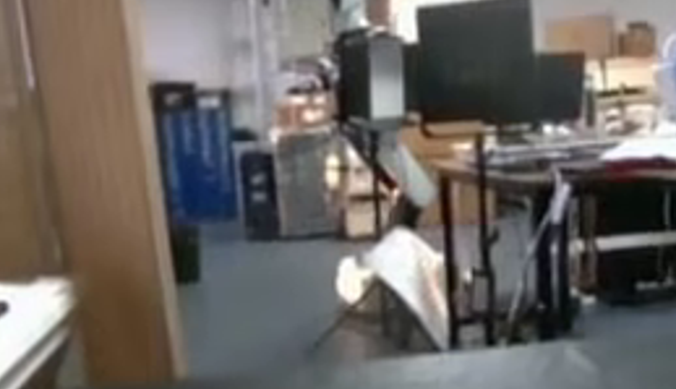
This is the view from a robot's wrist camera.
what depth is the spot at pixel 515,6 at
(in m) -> 2.281 m
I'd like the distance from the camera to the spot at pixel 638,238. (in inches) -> 154.6 in
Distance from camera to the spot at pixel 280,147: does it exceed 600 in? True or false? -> false
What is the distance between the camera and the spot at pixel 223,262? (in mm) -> 5772 mm
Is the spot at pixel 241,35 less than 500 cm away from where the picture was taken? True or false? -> false
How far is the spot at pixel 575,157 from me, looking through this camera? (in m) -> 2.612 m
